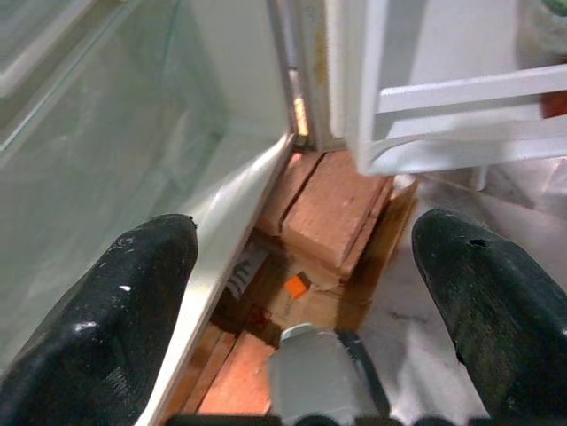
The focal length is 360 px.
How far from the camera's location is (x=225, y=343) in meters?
0.50

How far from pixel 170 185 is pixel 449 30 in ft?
1.04

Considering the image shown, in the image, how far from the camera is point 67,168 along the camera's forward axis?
0.28 meters

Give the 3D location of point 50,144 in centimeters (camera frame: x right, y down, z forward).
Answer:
(-17.1, -4.7, 25.5)

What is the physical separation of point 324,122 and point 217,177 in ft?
0.48

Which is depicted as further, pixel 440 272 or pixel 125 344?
pixel 440 272

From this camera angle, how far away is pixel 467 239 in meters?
0.08

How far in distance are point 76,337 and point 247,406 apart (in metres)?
0.50

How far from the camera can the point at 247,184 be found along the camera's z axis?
1.426 ft

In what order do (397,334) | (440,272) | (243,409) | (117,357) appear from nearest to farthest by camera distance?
(117,357), (440,272), (243,409), (397,334)

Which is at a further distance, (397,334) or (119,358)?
(397,334)

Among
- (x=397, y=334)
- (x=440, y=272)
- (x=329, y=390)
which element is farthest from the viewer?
(x=397, y=334)

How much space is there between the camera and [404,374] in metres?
0.56

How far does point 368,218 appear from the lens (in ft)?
1.59

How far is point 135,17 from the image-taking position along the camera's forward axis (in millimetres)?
281

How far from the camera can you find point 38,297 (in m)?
0.30

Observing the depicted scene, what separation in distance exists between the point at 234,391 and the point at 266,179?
299mm

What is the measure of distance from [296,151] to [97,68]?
28.6 centimetres

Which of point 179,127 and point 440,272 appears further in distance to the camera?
point 179,127

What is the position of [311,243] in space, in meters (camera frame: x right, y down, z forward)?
(0.031, 0.045, 0.476)

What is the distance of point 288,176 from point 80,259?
27.0cm

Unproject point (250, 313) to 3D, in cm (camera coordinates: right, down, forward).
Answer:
(-6.4, 17.6, 60.1)

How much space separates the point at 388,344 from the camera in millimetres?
579
